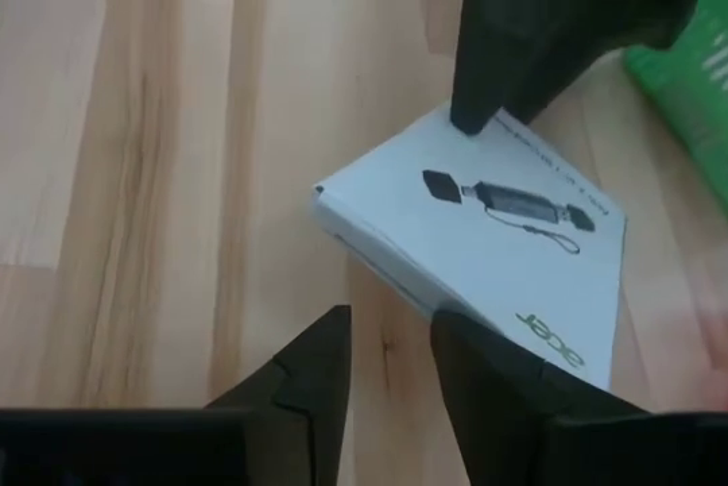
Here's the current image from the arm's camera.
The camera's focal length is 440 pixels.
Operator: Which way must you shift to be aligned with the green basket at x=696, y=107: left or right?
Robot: Hmm, right.
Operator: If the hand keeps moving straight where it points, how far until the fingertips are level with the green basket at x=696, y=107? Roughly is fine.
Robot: About 11 centimeters along the axis.
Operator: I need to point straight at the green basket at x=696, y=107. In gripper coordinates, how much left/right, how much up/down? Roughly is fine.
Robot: Move 14 centimeters right and 5 centimeters up.
